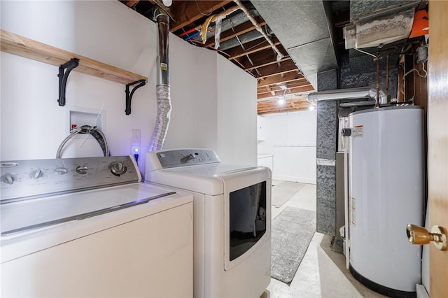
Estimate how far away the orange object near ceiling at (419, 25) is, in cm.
149.2
